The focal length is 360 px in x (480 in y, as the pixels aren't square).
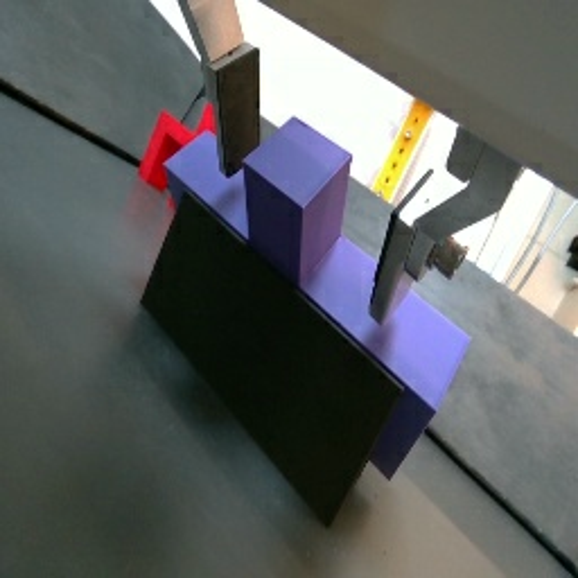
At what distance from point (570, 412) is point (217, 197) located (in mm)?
380

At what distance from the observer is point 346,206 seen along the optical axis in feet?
1.575

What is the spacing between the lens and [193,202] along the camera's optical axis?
0.168 metres

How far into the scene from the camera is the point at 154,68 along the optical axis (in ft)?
1.675

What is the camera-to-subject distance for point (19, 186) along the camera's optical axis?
19.5cm

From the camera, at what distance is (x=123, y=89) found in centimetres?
45.0

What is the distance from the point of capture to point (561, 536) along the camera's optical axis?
11.38 inches

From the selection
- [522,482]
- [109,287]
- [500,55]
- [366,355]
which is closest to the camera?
[500,55]

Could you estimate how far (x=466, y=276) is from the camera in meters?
0.429

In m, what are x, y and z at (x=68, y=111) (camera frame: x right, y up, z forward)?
(-0.230, 0.146, 0.378)

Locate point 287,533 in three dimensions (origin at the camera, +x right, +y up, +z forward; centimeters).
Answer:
(0.2, -6.0, 11.6)

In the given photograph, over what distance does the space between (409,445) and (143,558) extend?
0.359ft

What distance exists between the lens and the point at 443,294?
1.352 feet

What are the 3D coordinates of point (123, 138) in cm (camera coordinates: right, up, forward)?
(-20.1, 14.5, 44.5)

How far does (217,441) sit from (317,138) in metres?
0.095

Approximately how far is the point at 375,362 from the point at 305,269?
3.9 centimetres

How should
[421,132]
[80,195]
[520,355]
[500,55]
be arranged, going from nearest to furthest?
[500,55] → [80,195] → [520,355] → [421,132]

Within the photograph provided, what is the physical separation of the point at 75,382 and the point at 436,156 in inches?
63.22

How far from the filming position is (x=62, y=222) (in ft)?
0.637

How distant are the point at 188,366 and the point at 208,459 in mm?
46

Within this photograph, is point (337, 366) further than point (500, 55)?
Yes

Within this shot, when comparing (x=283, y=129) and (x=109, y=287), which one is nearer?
(x=283, y=129)

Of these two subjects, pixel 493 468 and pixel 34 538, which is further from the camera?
pixel 493 468
